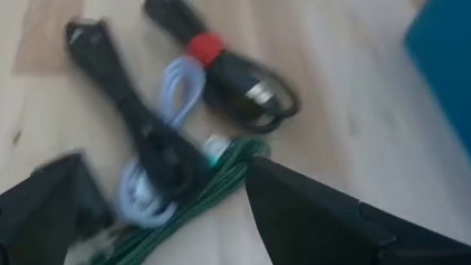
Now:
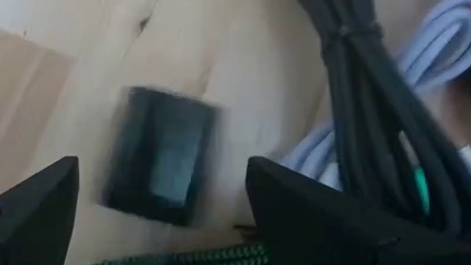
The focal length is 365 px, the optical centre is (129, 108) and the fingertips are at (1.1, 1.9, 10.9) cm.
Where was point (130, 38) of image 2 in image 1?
[10, 150]
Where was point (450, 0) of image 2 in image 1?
[168, 67]
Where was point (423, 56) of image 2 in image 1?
[166, 99]
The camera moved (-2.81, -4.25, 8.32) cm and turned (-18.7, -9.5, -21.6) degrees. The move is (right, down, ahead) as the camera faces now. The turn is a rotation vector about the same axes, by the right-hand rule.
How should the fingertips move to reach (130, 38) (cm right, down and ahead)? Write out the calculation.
Same point in image 1: (10, 150)
Lens distortion: small
Corrected for the turn = (10, 150) rotated by (18.7, 9.5, 21.6) degrees = (86, -3)
Parallax in x = 86 - 130 = -44 px
Pixels from centre = 86 - 129 = -43 px
Depth = (focal length * move right - pixels from centre * move ahead) / parallax = (365 * (-2.81) - (-43) * 8.32) / (-44) = (-1025.65 - (-357.76)) / (-44) = -667.89 / (-44) = 15.2 cm
Right of the camera = (x - centre x) * depth / focal length = (130 - 129) * 15.2 / 365 = 0.0 cm
Down from the camera = (y - centre y) * depth / focal length = (38 - 108) * 15.2 / 365 = -2.9 cm
From the fingertips = (right, down, depth) - fingertips = (0.0, -2.9, 15.2) - (1.1, 1.9, 10.9) = (-1.1, -4.8, 4.3) cm
Between the fingers? no
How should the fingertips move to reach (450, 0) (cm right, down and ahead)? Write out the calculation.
Same point in image 1: (168, 67)
Lens distortion: small
Corrected for the turn = (168, 67) rotated by (18.7, 9.5, 21.6) degrees = (275, -31)
Parallax in x = 275 - 450 = -175 px
Pixels from centre = 275 - 129 = 146 px
Depth = (focal length * move right - pixels from centre * move ahead) / parallax = (365 * (-2.81) - 146 * 8.32) / (-175) = (-1025.65 - 1214.72) / (-175) = -2240.37 / (-175) = 12.8 cm
Right of the camera = (x - centre x) * depth / focal length = (450 - 129) * 12.8 / 365 = 11.3 cm
Down from the camera = (y - centre y) * depth / focal length = (0 - 108) * 12.8 / 365 = -3.8 cm
From the fingertips = (right, down, depth) - fingertips = (11.3, -3.8, 12.8) - (1.1, 1.9, 10.9) = (10.2, -5.7, 1.9) cm
Between the fingers? no
